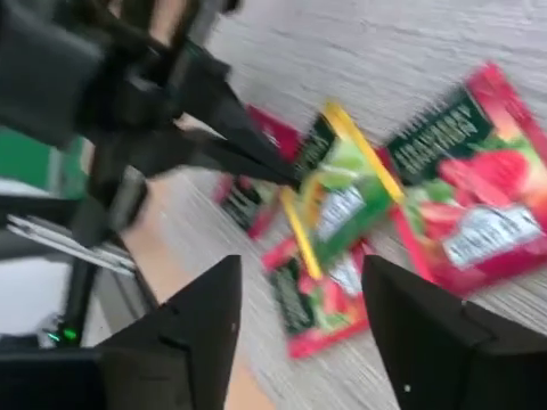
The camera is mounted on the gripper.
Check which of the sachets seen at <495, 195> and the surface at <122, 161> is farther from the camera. The surface at <122, 161>
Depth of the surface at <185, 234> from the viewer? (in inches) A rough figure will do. About 13 inches
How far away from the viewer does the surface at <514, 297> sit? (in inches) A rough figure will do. About 5 inches
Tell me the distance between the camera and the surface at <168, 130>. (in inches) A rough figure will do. About 8 inches
